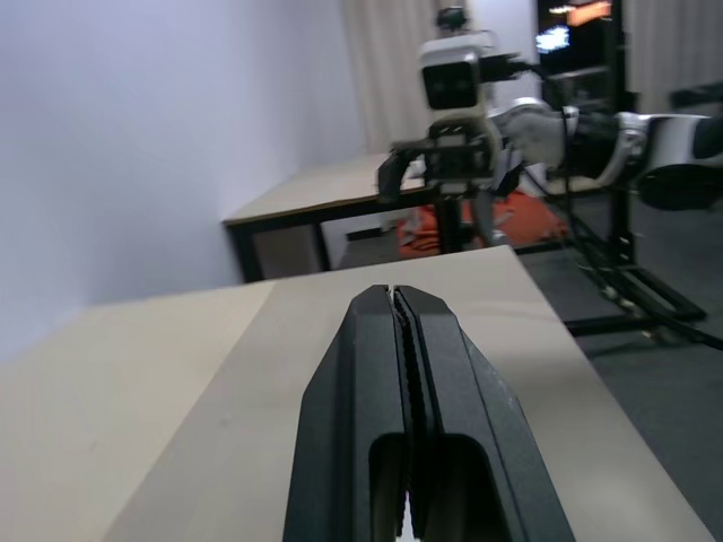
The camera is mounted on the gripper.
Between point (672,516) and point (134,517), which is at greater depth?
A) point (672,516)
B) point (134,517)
B)
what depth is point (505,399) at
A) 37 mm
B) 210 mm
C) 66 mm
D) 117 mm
C)
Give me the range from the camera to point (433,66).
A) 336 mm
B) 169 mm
A)
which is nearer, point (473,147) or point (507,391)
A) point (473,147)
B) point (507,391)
B)
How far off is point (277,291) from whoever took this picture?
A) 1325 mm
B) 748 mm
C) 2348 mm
B)
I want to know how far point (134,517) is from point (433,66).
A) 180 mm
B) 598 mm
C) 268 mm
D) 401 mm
D)
